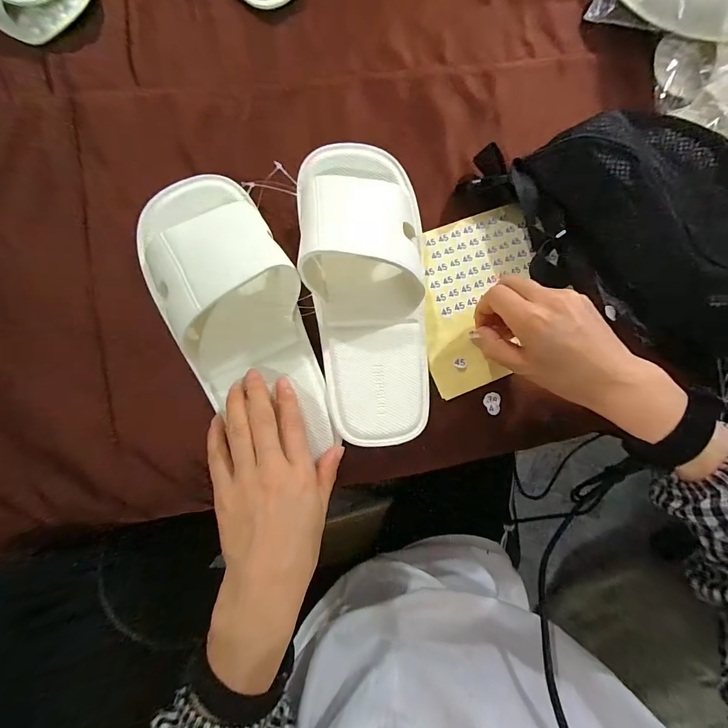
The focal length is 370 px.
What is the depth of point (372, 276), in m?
0.288
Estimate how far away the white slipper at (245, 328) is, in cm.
31.3
